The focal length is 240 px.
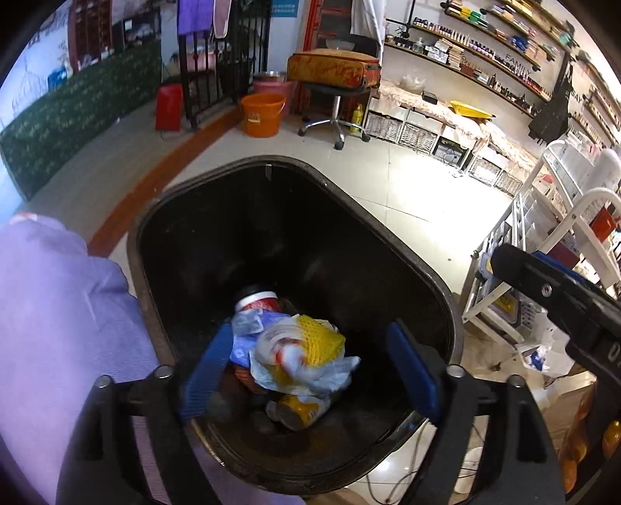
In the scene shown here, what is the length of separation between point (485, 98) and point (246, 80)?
75.34 inches

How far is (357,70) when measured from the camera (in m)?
0.947

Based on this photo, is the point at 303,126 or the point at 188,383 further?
the point at 303,126

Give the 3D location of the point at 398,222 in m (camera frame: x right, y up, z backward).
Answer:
(0.408, 0.186, -1.073)

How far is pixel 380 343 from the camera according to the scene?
0.262 metres

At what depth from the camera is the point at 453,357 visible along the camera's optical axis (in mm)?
140

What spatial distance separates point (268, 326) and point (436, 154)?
179.8 centimetres

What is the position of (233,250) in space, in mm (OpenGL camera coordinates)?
(-109, 15, -317)

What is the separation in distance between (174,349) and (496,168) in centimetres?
208.7

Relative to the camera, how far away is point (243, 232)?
30.7 centimetres

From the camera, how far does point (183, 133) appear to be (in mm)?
1165

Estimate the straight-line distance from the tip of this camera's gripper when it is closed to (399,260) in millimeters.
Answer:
103

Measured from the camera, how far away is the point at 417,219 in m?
1.108

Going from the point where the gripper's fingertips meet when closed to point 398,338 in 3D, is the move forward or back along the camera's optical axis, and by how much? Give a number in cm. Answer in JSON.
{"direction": "back", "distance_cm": 3.5}

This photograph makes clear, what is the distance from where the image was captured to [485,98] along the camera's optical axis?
1145 millimetres

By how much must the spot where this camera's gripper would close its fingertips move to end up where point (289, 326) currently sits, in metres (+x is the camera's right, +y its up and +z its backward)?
(-0.029, -0.047, -0.163)

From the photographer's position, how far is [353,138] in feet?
4.994

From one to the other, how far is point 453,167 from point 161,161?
197.9cm

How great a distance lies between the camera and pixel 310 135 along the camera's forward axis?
4.863 ft

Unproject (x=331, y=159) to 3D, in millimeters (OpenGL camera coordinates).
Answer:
(113, 598, -1314)

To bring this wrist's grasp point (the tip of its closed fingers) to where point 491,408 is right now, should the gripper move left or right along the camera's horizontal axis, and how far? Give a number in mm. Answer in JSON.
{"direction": "right", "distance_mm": 66}

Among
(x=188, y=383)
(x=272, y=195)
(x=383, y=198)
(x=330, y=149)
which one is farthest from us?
(x=330, y=149)

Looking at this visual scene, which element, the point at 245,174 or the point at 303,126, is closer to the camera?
the point at 245,174

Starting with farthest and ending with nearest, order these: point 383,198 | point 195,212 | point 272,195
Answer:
point 383,198
point 272,195
point 195,212

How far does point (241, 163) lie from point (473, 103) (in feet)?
6.618

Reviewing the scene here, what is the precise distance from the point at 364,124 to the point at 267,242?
1583 millimetres

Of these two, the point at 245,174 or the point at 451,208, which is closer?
the point at 245,174
